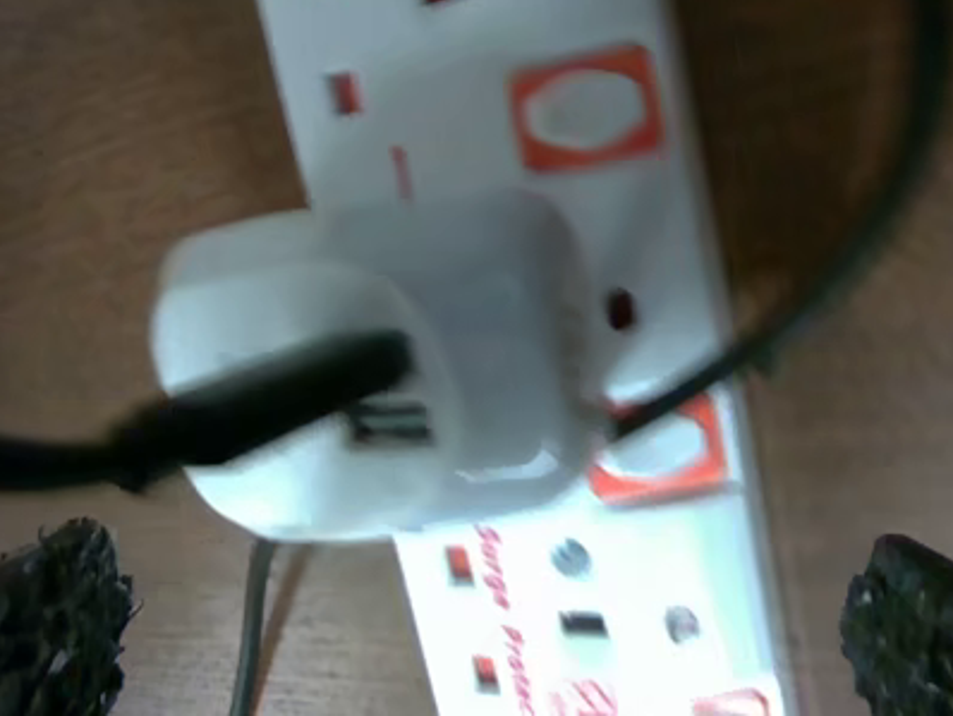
Q1. If I'm looking through this camera, how far away is the socket located at (551, 118)? Round it.
A1. 12 cm

Q2. Robot, is the white adapter located at (492, 369) under 1.2 cm from your finger tips?
A2. no

Q3. wrist view, how much up or down to line the jaws with the socket located at (551, 118)? Round it.
A3. up: 4 cm

